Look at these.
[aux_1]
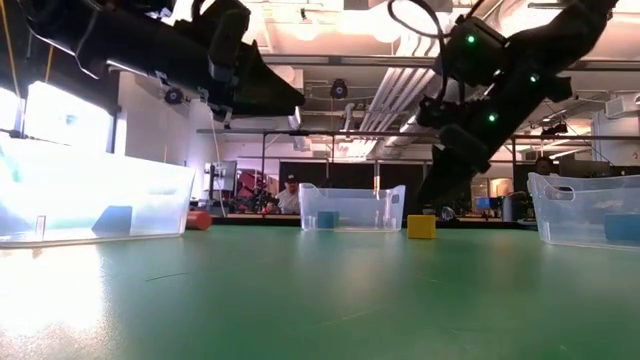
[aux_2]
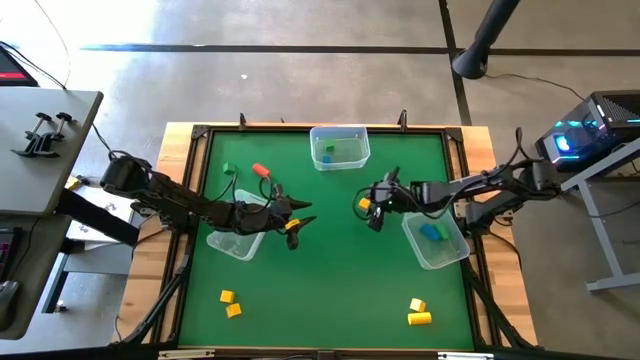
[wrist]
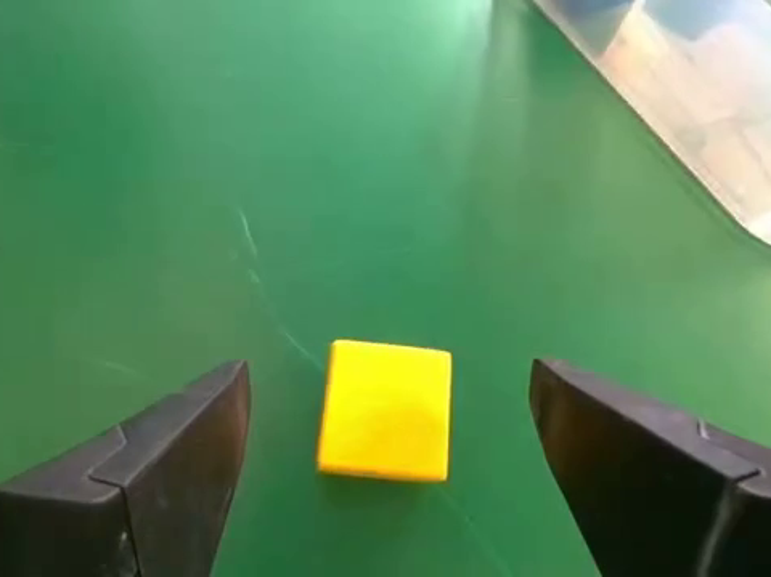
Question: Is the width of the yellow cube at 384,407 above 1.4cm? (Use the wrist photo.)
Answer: yes

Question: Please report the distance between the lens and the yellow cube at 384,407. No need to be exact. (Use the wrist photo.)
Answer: 13cm

